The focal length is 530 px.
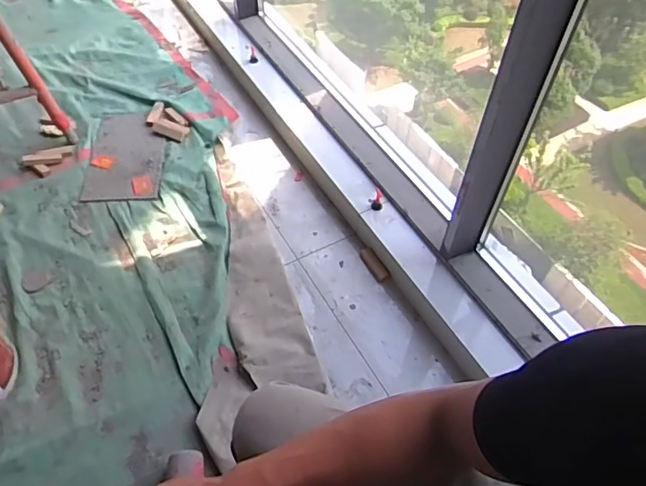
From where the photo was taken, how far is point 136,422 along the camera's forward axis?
118.4 centimetres

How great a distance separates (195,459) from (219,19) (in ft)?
5.510

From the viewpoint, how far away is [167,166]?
65.72 inches

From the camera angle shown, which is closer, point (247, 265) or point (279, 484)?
point (279, 484)

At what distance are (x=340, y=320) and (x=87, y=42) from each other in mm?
1536

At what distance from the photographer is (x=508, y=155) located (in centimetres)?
110.5

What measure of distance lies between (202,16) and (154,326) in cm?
139.9

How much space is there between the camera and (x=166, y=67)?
198.1 centimetres

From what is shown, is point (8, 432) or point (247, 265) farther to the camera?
point (247, 265)

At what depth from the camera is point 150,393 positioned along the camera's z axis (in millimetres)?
1227

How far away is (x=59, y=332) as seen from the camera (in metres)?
1.311

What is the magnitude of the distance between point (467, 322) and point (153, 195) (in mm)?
984

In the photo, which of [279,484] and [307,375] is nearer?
[279,484]

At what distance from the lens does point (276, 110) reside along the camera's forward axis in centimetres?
176.8

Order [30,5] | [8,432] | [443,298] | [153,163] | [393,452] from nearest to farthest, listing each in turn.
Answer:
1. [393,452]
2. [8,432]
3. [443,298]
4. [153,163]
5. [30,5]

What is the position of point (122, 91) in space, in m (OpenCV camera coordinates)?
(-0.716, -0.540, 1.882)

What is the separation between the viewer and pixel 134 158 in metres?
1.689

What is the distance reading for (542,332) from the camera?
1.248m

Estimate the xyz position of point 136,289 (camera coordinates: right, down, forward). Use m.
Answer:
(-0.494, 0.124, 1.395)

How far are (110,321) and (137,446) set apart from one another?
33.6cm

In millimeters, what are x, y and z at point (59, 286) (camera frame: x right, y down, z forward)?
(-696, 115, 1390)

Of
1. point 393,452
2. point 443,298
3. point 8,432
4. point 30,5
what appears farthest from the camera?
point 30,5

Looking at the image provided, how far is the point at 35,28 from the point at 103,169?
94.9cm
